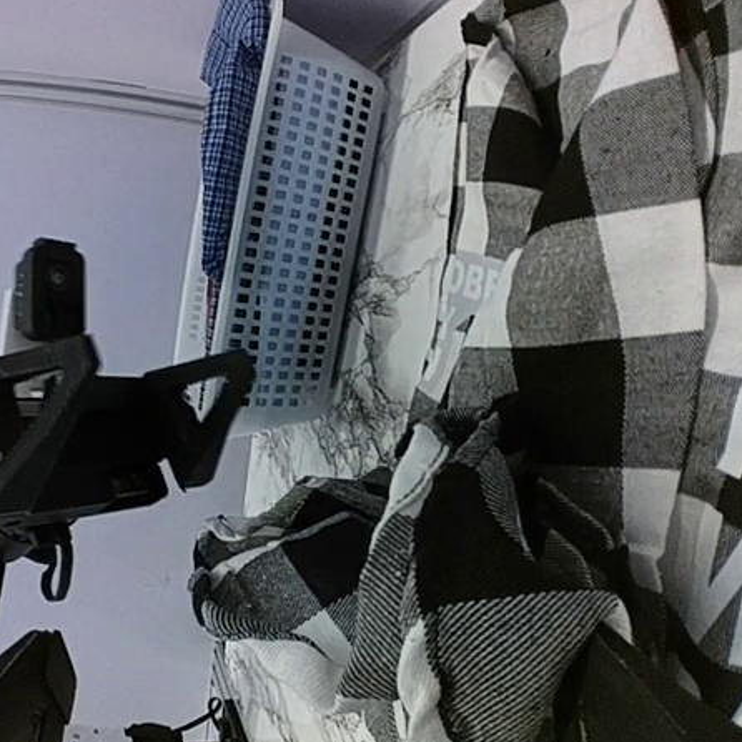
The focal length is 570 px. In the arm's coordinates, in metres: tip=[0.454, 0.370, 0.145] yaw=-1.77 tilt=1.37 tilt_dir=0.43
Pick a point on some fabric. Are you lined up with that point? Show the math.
Fabric: pixel (242, 27)
Going straight down, the gripper lands at: (696, 610)
Offset right in the picture ≈ -0.114 m
Offset up in the picture ≈ 0.397 m
Picture right, in the arm's axes = (cos(yaw), sin(yaw)) = (cos(-1.77), sin(-1.77)) = (-0.198, -0.980)
Picture up, in the arm's axes = (-sin(yaw), cos(yaw)) = (0.980, -0.198)
Move = offset right × picture right + offset up × picture up = -0.114 × (-0.198, -0.980) + 0.397 × (0.980, -0.198) = (0.412, 0.033) m
New position = tip + move = (0.454, 0.370) + (0.412, 0.033) = (0.866, 0.403) m
Length of the move = √(0.412² + 0.033²) = 0.413 m
Lined up (within 0.02 m)? 0.413 ≥ 0.02, so no
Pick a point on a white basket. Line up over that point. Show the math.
White basket: pixel (318, 107)
Going straight down, the gripper lands at: (696, 610)
Offset right in the picture ≈ -0.124 m
Offset up in the picture ≈ 0.331 m
Picture right, in the arm's axes = (cos(yaw), sin(yaw)) = (cos(-1.77), sin(-1.77)) = (-0.198, -0.980)
Picture up, in the arm's axes = (-sin(yaw), cos(yaw)) = (0.980, -0.198)
Move = offset right × picture right + offset up × picture up = -0.124 × (-0.198, -0.980) + 0.331 × (0.980, -0.198) = (0.349, 0.056) m
New position = tip + move = (0.454, 0.370) + (0.349, 0.056) = (0.803, 0.426) m
Length of the move = √(0.349² + 0.056²) = 0.353 m
Lined up before the move (within 0.02 m)? 0.353 ≥ 0.02, so no
